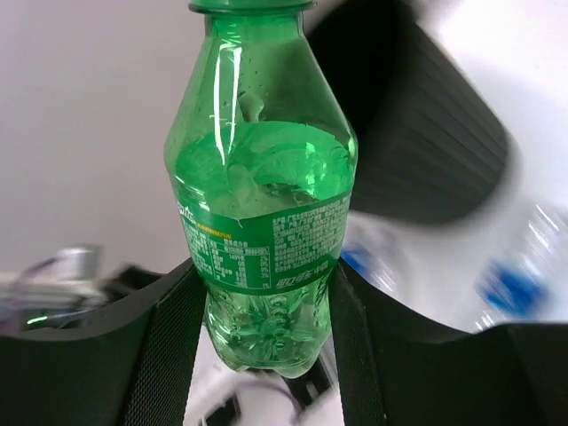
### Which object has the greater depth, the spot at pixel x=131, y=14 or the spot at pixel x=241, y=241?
the spot at pixel x=131, y=14

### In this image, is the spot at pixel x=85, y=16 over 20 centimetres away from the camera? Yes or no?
yes

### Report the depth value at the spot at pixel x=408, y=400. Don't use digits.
six centimetres

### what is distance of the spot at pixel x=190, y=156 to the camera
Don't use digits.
nine centimetres

